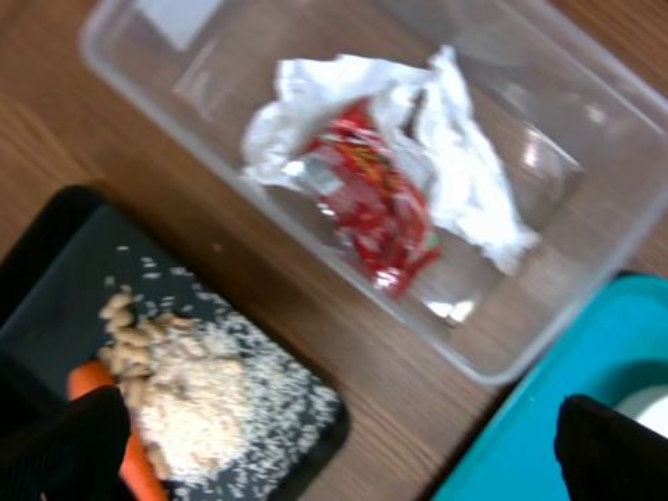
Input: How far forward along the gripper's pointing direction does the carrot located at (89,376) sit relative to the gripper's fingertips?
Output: 18.5 centimeters.
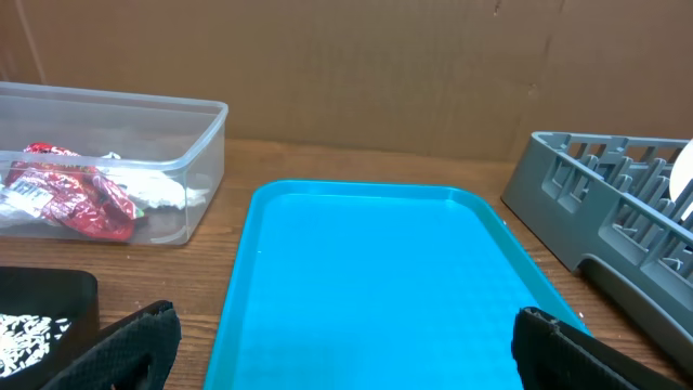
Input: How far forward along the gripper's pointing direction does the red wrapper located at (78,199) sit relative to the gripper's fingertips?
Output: 20.5 centimeters.
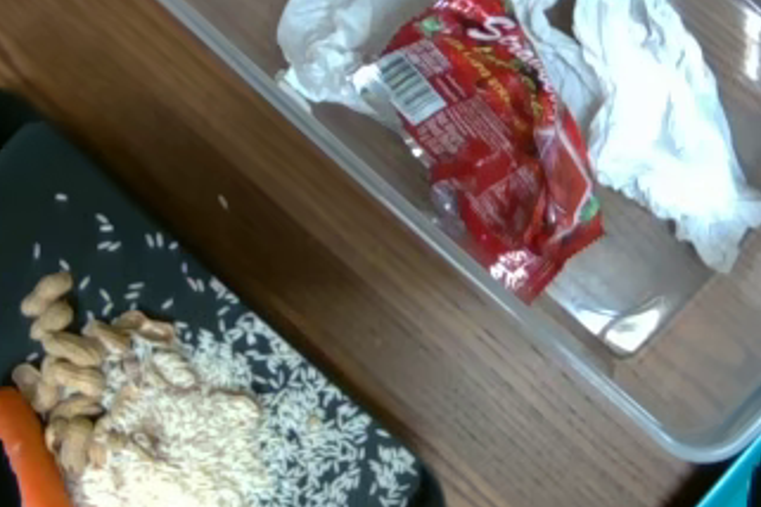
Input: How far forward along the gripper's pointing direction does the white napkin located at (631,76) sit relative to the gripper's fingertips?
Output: 23.7 centimeters.
